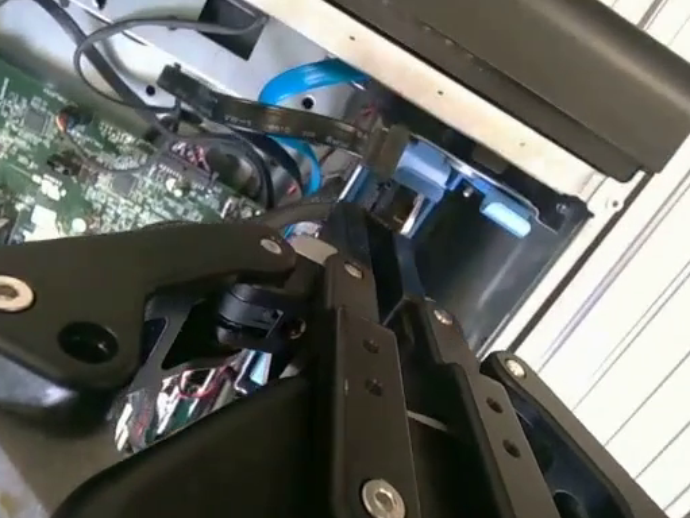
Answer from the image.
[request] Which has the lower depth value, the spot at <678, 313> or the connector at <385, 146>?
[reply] the connector at <385, 146>
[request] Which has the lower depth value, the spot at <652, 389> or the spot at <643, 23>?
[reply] the spot at <643, 23>
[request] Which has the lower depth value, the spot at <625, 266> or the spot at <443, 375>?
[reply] the spot at <443, 375>
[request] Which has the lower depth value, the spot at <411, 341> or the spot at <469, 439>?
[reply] the spot at <469, 439>
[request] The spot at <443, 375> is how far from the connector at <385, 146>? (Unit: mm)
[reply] 66 millimetres
